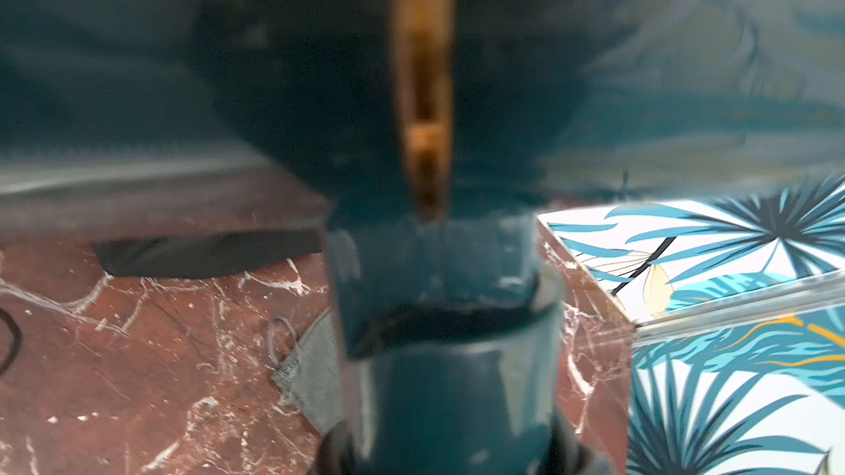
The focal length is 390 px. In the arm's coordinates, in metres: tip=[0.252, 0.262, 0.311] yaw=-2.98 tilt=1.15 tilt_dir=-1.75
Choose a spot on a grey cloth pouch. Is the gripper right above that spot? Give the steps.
Grey cloth pouch: pixel (306, 377)
Where the gripper would land: (203, 471)
Offset right in the image ≈ 0.061 m
Offset up in the image ≈ 0.070 m
Image right, in the arm's axes = (cos(yaw), sin(yaw)) = (cos(-2.98), sin(-2.98)) = (-0.987, -0.161)
Image up, in the arm's axes = (-sin(yaw), cos(yaw)) = (0.161, -0.987)
Move = offset right × image right + offset up × image up = 0.061 × (-0.987, -0.161) + 0.070 × (0.161, -0.987) = (-0.049, -0.079) m
Target = tip + move = (0.252, 0.262) + (-0.049, -0.079) = (0.203, 0.183) m
Length of the move = √((-0.049)² + (-0.079)²) = 0.093 m
Lined up (within 0.02 m)? 0.093 ≥ 0.02, so no
